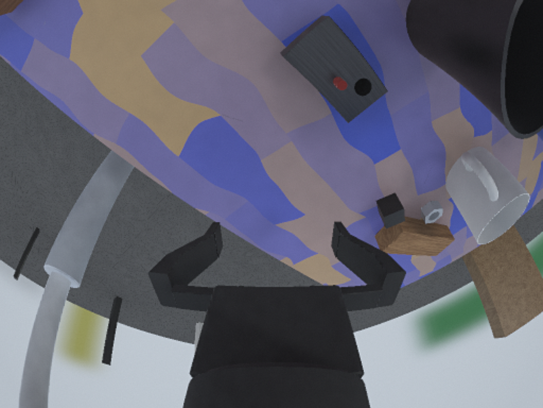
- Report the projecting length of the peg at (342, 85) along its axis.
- 0.8 cm
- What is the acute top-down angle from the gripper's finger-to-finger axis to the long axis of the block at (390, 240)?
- 18 degrees
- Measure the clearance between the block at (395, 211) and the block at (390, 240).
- 1.3 cm
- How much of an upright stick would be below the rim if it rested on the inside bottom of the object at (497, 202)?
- 6.7 cm
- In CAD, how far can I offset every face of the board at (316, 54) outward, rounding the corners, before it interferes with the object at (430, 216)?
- 16.7 cm
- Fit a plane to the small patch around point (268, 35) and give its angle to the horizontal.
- 0 degrees
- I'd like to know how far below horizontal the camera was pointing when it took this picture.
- 44 degrees
